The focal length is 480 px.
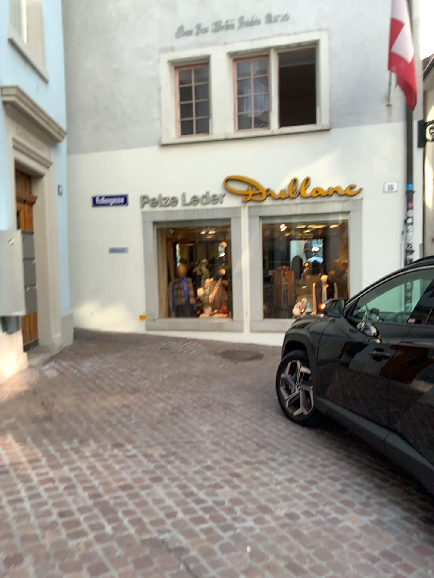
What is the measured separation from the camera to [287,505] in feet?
9.50

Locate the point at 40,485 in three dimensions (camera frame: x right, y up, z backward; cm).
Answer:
(-107, -120, -289)

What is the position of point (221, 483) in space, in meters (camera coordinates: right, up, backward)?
(0.02, -1.28, -3.12)

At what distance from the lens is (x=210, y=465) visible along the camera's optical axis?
339 centimetres

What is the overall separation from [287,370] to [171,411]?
1204 millimetres

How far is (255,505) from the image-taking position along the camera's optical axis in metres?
2.86

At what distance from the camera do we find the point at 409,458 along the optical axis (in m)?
3.17

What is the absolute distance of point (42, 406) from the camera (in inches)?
174

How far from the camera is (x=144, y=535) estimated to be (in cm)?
245

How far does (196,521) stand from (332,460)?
146 cm

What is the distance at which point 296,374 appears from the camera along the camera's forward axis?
4.64 metres

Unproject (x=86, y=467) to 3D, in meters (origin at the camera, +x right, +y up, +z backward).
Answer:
(-0.88, -1.20, -3.19)

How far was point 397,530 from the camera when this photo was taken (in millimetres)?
2729

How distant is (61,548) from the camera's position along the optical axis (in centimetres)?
228
